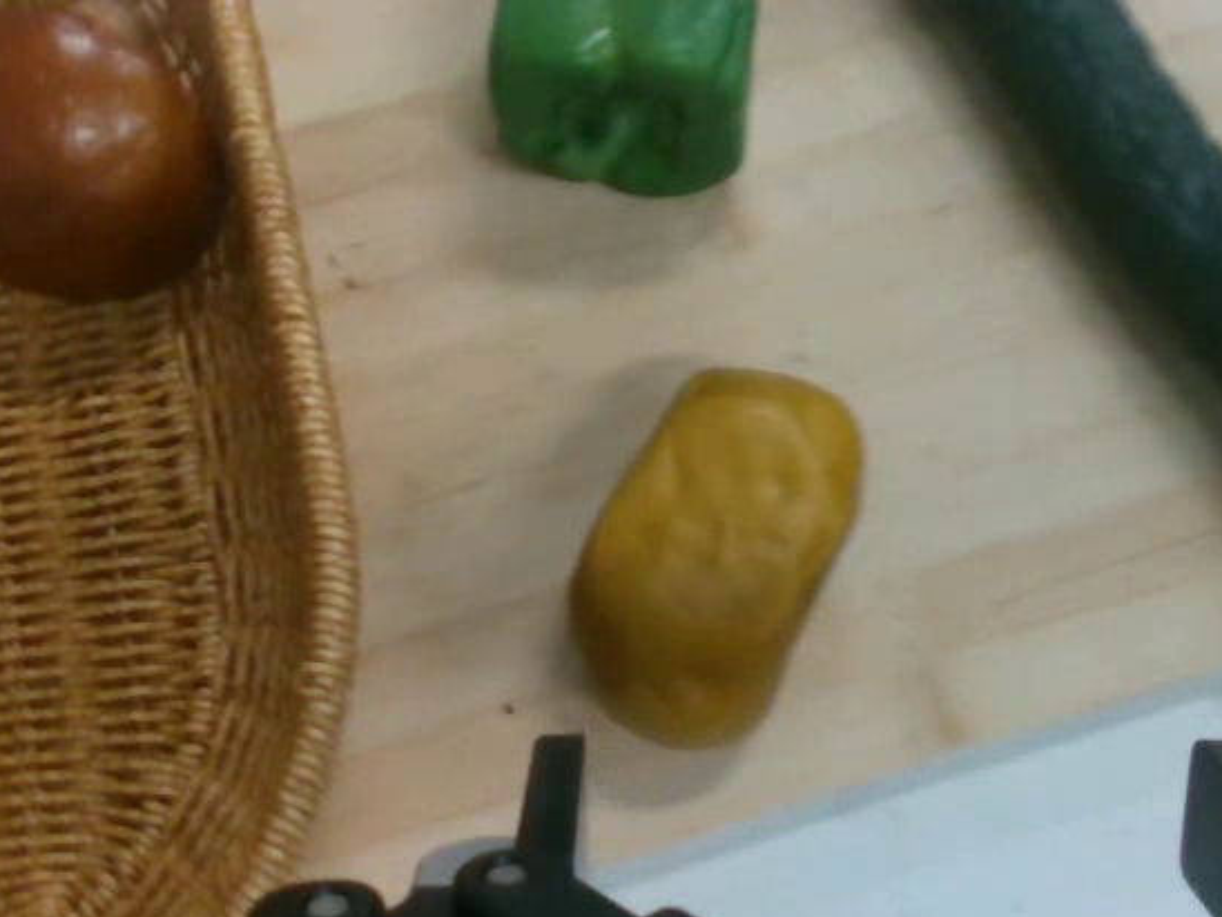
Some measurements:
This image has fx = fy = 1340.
Q1. If you measured the yellow-brown potato at 710,552 with a tape, what would you get along its longest side, in inches? Number only.
A1. 3.5

Q2. How wide must the gripper open to fit around the yellow-brown potato at 710,552, in inches? Number only.
A2. 2.0

Q3. How far back from the lens is the yellow-brown potato at 710,552, in inches? Number only.
A3. 11.6

